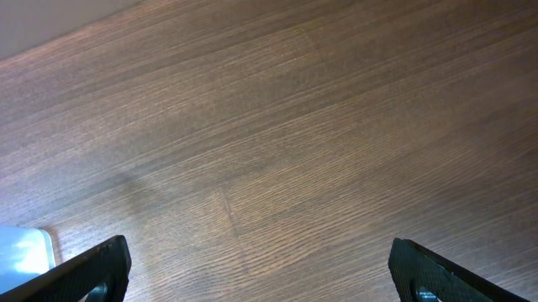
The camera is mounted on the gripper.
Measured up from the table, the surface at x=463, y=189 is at zero centimetres.
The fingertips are twenty centimetres off the table.
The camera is thirty centimetres above the table.
